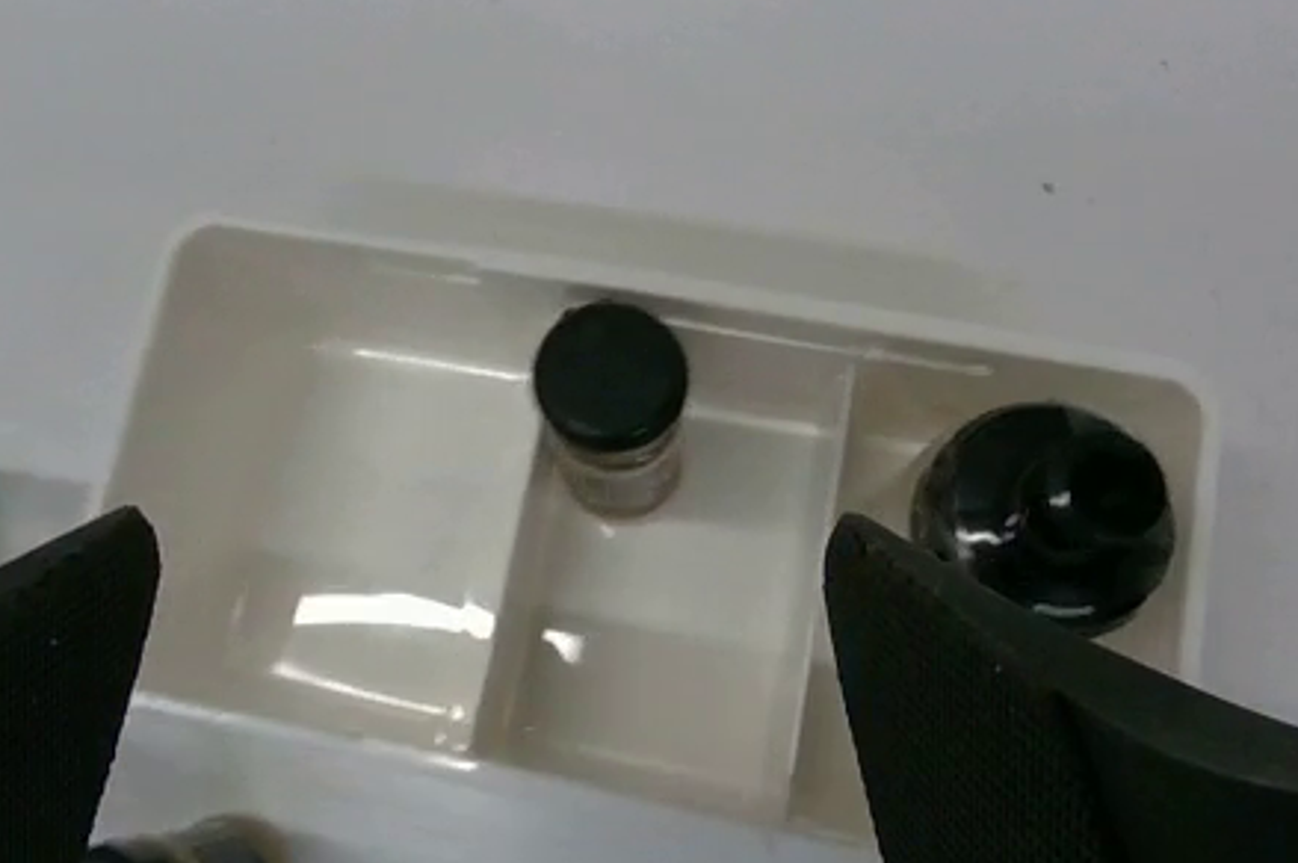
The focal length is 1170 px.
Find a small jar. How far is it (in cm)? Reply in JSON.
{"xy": [607, 367], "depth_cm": 29.8}
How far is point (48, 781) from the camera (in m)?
0.117
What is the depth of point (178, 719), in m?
0.398
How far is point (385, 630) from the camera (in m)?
0.396
